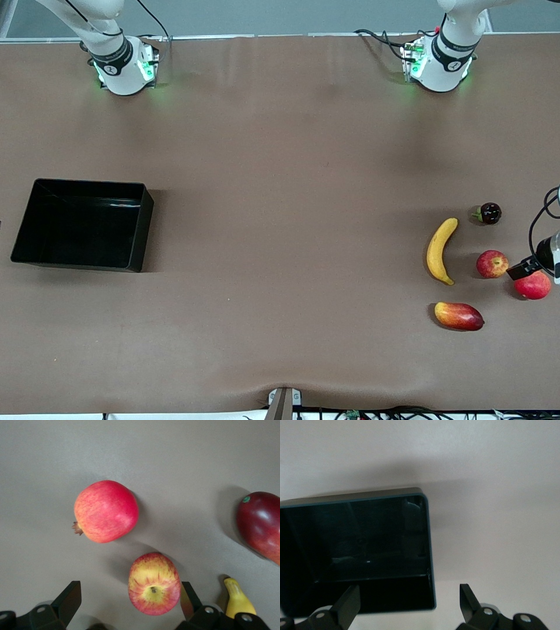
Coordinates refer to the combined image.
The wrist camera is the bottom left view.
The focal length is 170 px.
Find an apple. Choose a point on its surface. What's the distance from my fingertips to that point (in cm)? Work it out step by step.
Where the fingertips would meet: pixel (130, 591), depth ≈ 16.4 cm
Apple: pixel (153, 583), depth ≈ 19.9 cm
Forward = object depth − fingertip depth = 19.9 − 16.4 = 3.5 cm
Right of the fingertips ≈ 2.5 cm
Down from the fingertips ≈ 0.5 cm
Total distance = √(forward² + right² + down²) = √(3.5² + 2.5² + 0.5²) = 4.3 cm
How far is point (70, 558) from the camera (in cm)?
26.7
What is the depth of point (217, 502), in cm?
24.3
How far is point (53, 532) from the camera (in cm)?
26.1
